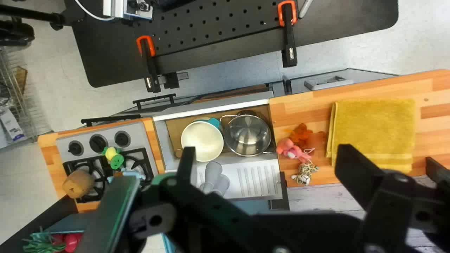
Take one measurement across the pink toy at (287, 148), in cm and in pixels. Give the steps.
Actual span ≈ 7.9 cm
Edge pixels: (278, 141), (303, 162)
Span in the image = √((303 − 278)² + (162 − 141)²) = 33 px
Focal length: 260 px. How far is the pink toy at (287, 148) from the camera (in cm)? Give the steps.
Depth = focal length × actual span / span in the image = 260 × 7.9 / 33 = 62.2 cm
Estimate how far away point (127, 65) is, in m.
0.53
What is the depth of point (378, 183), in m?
0.12
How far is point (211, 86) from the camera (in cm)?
126.1
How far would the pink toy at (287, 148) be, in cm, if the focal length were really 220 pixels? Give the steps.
Depth = focal length × actual span / span in the image = 220 × 7.9 / 33 = 52.7 cm
